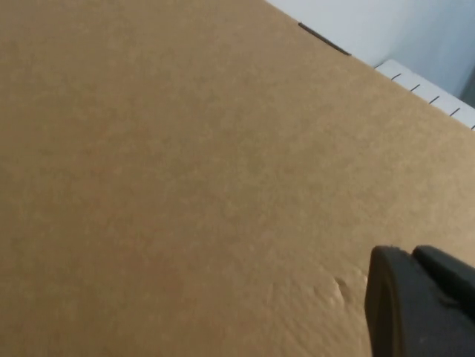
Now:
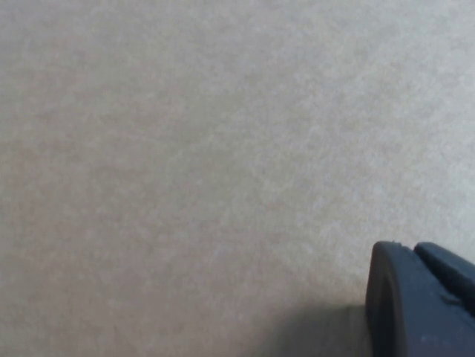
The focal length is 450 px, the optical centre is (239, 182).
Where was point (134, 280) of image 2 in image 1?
[155, 244]
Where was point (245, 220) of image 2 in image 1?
[221, 218]
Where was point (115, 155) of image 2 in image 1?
[146, 175]
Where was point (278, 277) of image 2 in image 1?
[237, 249]
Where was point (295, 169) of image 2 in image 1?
[255, 191]
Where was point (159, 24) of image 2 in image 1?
[178, 95]
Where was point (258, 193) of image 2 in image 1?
[230, 203]
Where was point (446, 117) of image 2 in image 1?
[354, 167]
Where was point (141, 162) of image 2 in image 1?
[162, 180]
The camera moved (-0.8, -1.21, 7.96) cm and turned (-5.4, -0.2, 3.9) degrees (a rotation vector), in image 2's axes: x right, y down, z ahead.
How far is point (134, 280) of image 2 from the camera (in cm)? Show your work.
Same point in image 1: (155, 244)
Lens distortion: small
Without the rotation = (155, 244) rotated by (5.4, 0.2, -3.9) degrees = (160, 207)
Disparity in y = 207 - 280 = -73 px
Pixels from centre = 207 - 182 = 25 px
Depth = (focal length × move down - pixels from centre × move ahead) / disparity = (450 × (-1.21) - 25 × 7.96) / (-73) = (-544.5 - 199) / (-73) = -743.5 / (-73) = 10.2 cm
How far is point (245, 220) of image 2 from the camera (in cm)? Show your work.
Same point in image 1: (221, 218)
Lens distortion: small
Without the rotation = (221, 218) rotated by (5.4, 0.2, -3.9) degrees = (224, 177)
Disparity in y = 177 - 220 = -43 px
Pixels from centre = 177 - 182 = -5 px
Depth = (focal length × move down - pixels from centre × move ahead) / disparity = (450 × (-1.21) - (-5) × 7.96) / (-43) = (-544.5 - (-39.8)) / (-43) = -504.7 / (-43) = 11.7 cm
